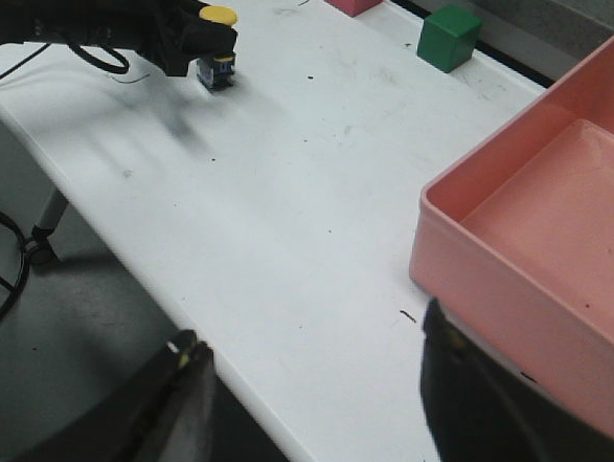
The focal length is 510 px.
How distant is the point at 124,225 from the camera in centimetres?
45.2

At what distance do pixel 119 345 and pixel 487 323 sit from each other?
3.113 feet

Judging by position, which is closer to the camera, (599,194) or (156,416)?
(156,416)

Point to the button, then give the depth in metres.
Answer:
(219, 15), 0.511 metres

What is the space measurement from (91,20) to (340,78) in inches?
10.49

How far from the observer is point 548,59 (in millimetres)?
573

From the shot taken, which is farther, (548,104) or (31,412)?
(31,412)

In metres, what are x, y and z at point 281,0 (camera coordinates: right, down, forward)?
(-0.033, -0.302, 0.675)

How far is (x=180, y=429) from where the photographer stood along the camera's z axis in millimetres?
93

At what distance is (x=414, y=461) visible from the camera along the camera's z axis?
1.158 ft

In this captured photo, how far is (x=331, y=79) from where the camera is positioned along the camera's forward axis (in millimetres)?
587

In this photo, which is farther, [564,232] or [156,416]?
[564,232]

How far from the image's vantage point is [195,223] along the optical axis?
0.46 m

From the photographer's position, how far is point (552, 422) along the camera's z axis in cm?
7.4

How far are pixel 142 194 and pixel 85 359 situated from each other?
0.78 m

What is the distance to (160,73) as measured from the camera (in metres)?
0.57

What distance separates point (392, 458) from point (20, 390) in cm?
98.1

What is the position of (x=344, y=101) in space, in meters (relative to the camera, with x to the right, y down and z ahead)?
(0.042, -0.143, 0.567)
